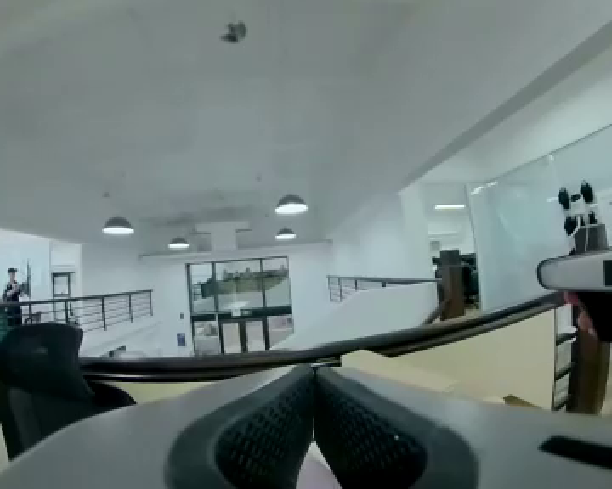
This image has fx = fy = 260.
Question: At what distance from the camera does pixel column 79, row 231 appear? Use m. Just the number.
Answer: 4.472

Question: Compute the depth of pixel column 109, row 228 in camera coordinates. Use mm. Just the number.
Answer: 3615

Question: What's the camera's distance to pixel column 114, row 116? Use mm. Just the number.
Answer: 2840

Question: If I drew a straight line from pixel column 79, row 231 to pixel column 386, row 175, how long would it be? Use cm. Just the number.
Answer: 609.3

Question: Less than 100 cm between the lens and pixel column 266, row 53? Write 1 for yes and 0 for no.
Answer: 0

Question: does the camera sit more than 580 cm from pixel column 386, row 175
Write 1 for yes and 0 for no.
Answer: 0

